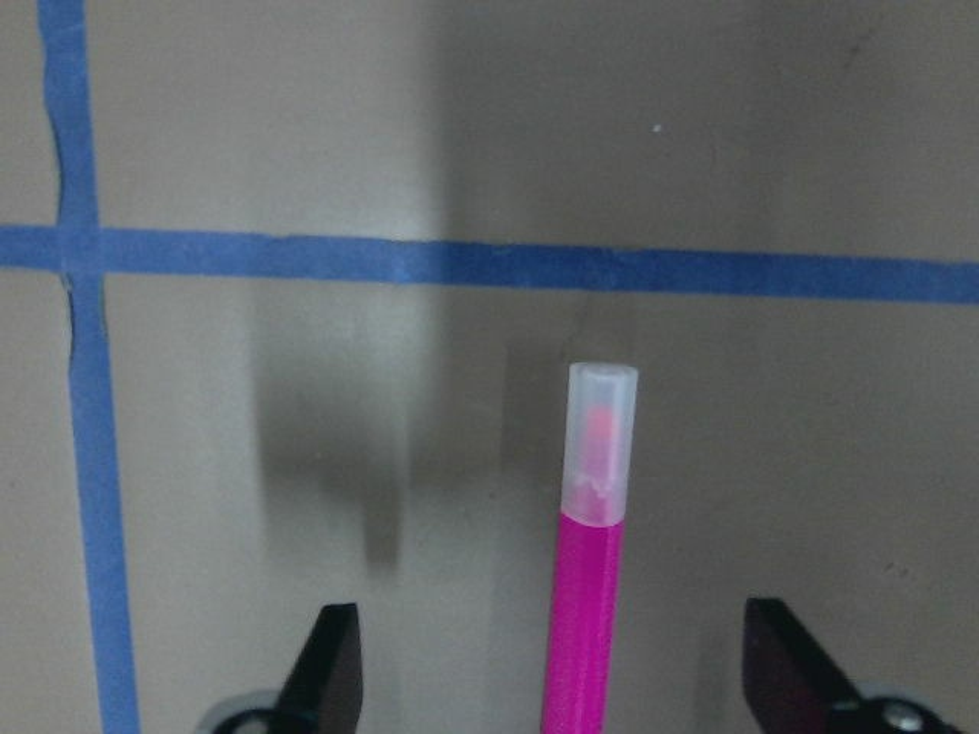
[request] Aligning with the pink pen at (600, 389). Lateral correction? Vertical correction? Reply in plain English.
[reply] 1.2 cm to the right and 5.2 cm up to line up with the pink pen.
[request] The pink pen: how far in front of the fingers, along the direction the hand points? Tell me briefly.
[reply] Roughly 0.9 cm.
